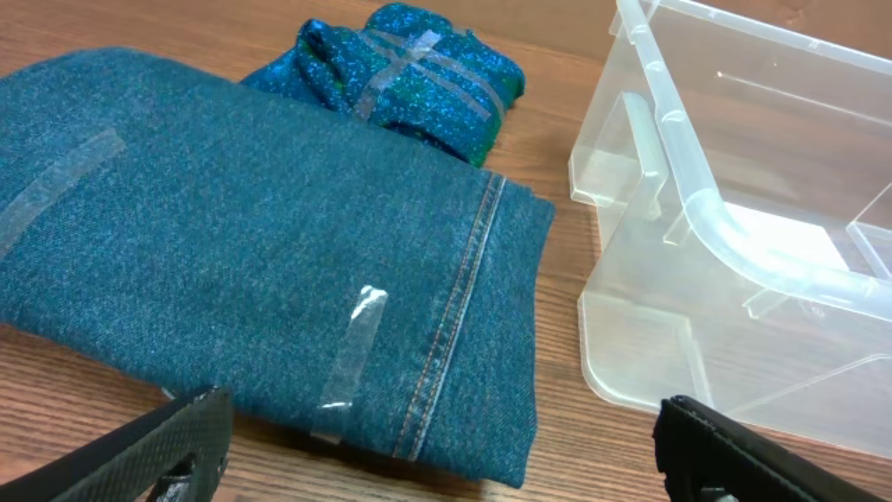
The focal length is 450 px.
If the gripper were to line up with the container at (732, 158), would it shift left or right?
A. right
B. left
A
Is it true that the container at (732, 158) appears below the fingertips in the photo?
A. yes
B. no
B
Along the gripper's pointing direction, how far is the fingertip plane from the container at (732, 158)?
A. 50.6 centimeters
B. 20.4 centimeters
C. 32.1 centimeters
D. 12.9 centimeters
C
